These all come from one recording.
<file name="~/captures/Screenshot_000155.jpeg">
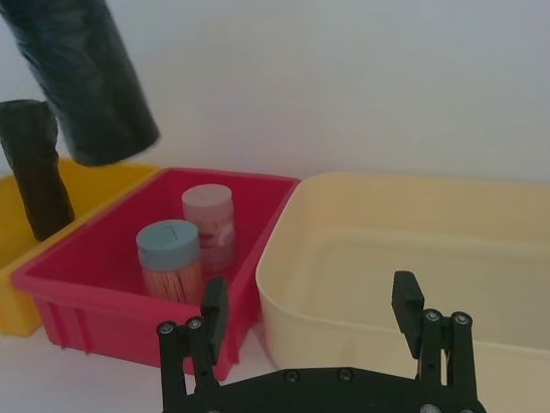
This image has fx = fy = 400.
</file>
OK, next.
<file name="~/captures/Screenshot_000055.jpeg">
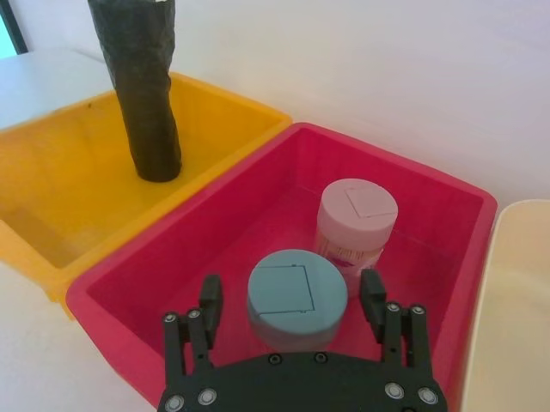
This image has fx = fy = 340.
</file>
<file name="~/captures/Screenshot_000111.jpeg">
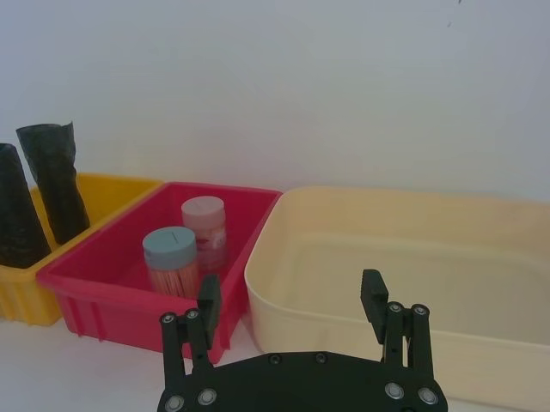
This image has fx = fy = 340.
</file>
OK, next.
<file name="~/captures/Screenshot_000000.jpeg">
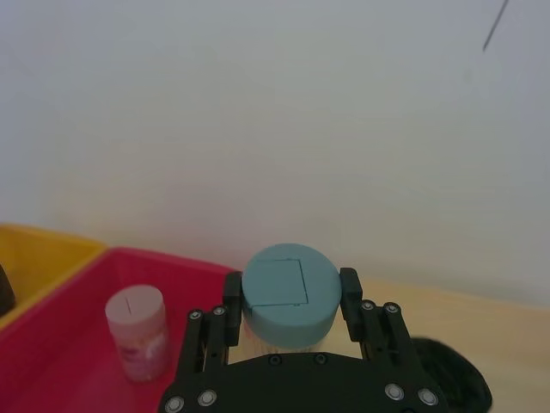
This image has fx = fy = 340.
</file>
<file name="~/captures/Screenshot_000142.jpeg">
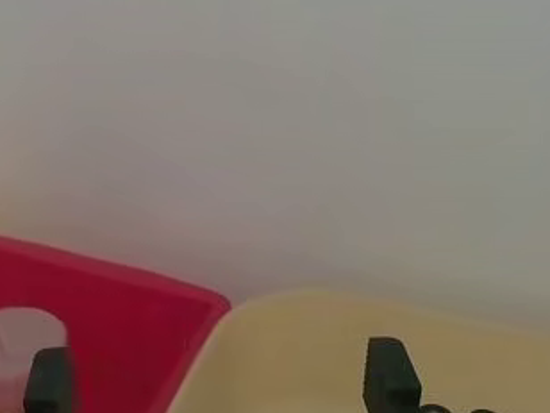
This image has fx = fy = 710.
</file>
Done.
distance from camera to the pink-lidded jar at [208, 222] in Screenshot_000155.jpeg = 15 inches
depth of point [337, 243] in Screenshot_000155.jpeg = 19 inches
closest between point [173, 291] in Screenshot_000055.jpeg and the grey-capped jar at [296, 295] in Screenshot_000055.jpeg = the grey-capped jar at [296, 295] in Screenshot_000055.jpeg
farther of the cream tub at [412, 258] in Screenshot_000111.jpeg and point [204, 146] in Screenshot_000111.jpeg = point [204, 146] in Screenshot_000111.jpeg
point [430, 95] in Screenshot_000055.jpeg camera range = 13 inches
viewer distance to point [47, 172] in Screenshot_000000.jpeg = 19 inches
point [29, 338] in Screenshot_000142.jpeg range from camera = 12 inches
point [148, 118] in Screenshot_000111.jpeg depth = 22 inches
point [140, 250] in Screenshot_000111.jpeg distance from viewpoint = 17 inches
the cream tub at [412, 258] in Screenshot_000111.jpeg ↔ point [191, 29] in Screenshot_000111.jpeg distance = 17 inches
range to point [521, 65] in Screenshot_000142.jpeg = 15 inches
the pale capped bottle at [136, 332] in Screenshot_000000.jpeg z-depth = 12 inches
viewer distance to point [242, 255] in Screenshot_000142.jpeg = 18 inches
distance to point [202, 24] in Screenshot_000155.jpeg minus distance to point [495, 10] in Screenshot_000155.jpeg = 3 inches
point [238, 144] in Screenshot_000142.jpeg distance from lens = 17 inches
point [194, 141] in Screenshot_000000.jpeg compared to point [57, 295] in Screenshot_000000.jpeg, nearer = point [57, 295] in Screenshot_000000.jpeg
